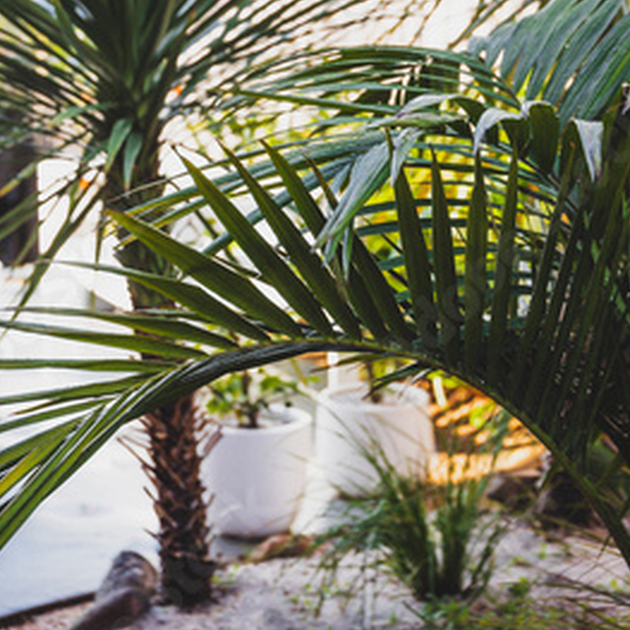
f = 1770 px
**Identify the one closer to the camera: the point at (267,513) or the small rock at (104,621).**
small rock at (104,621)

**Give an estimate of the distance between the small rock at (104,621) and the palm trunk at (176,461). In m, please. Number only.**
0.45

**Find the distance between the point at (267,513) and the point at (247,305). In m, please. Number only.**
2.15

